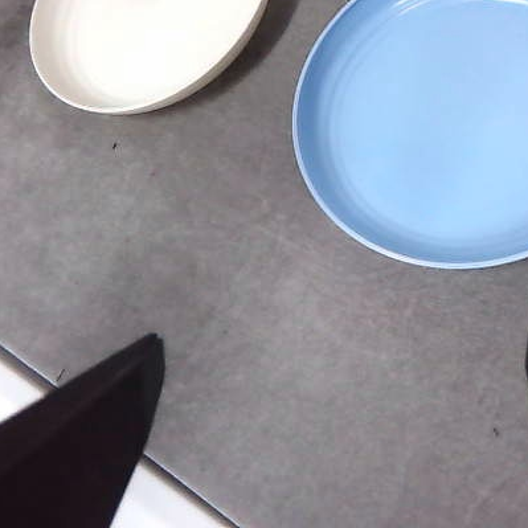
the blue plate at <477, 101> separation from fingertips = 10.1 in
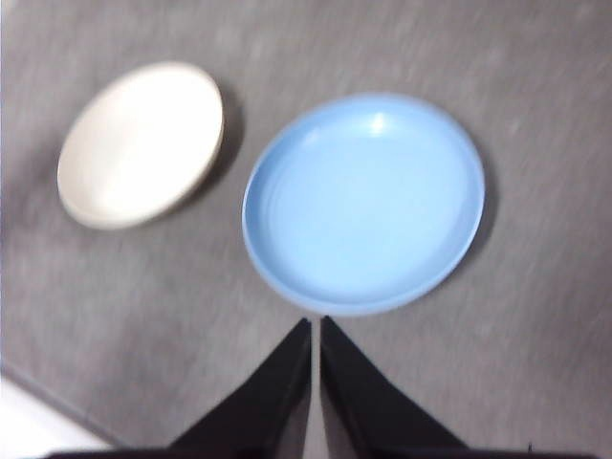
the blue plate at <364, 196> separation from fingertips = 10.3 in
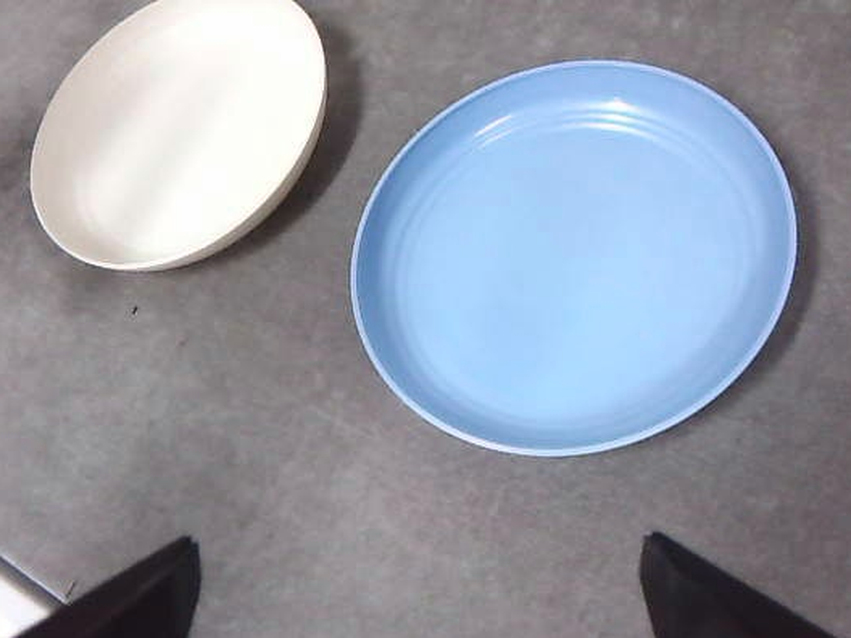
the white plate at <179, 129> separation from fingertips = 16.3 in
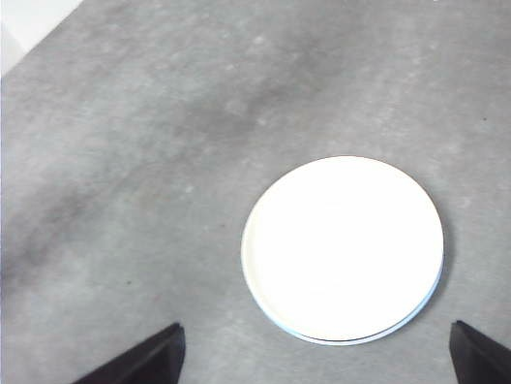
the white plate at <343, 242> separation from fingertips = 13.8 in
